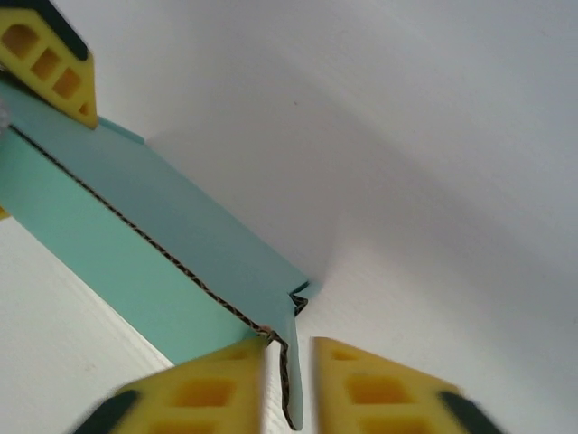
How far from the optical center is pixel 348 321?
20.5 centimetres

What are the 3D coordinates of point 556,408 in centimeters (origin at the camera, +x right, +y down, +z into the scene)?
(14.1, 10.1, 18.5)

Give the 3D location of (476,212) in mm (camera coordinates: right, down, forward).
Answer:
(107, -2, 201)

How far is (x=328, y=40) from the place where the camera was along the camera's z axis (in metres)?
0.23

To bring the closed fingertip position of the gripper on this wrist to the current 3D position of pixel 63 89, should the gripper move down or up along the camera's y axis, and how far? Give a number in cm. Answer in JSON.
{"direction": "up", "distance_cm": 8.7}

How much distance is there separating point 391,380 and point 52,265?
243 mm

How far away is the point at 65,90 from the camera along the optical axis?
5.61 inches

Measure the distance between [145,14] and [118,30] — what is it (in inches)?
0.89

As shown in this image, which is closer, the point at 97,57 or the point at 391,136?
the point at 391,136

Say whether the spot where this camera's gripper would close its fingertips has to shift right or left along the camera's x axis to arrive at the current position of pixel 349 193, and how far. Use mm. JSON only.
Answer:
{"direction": "right", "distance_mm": 35}

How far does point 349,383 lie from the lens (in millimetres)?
69

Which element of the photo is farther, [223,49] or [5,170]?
[223,49]

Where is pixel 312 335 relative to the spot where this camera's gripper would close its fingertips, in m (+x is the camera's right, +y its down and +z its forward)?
(0.012, 0.034, 0.113)

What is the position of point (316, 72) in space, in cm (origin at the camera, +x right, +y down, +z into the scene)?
(1.7, -9.1, 22.4)

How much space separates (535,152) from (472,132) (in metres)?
0.04

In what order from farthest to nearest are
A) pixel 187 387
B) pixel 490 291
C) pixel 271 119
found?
1. pixel 271 119
2. pixel 490 291
3. pixel 187 387

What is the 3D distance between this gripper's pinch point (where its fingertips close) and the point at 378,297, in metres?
0.12

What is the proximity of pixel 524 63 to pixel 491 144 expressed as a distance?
52 mm

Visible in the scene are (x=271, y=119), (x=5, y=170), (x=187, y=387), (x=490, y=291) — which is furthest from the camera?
(x=271, y=119)

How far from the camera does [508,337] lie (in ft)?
0.63

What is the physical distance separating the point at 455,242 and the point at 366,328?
2.80 inches

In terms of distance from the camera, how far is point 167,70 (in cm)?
23.9

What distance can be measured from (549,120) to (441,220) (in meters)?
0.08

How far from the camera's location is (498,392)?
0.19 meters

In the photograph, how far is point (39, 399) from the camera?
0.23 meters

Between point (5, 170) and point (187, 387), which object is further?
point (5, 170)

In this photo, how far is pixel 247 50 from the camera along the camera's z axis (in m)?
0.23
